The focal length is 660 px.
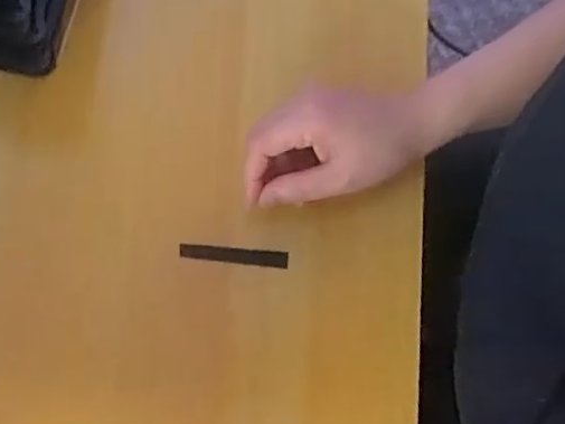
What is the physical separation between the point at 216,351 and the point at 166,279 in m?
0.060

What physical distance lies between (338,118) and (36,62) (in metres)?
0.210

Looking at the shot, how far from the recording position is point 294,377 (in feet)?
1.392

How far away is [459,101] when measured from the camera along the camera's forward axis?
44.6 cm

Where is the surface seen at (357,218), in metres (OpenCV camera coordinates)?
(0.050, 0.005, 0.448)

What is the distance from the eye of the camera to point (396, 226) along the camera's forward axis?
44.5 centimetres

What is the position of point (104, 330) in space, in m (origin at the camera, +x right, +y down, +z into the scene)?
(-0.118, 0.079, 0.428)

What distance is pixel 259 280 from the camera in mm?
441

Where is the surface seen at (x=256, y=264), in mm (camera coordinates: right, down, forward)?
(-17, 35, 443)

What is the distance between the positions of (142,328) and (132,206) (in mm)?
91

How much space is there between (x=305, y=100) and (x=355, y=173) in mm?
57

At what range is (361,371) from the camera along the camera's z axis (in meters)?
0.423

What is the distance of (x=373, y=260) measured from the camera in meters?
0.441

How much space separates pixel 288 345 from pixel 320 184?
10.7 centimetres

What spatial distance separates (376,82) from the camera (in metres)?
0.528

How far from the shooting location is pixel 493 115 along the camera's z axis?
0.450 meters

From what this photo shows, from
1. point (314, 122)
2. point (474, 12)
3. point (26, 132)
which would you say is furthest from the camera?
point (474, 12)

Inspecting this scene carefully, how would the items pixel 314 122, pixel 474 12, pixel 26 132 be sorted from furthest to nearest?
1. pixel 474 12
2. pixel 26 132
3. pixel 314 122

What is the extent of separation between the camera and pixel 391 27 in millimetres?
543

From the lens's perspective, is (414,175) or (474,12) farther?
(474,12)

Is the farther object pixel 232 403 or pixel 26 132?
pixel 26 132

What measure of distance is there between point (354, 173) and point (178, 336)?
0.512ft
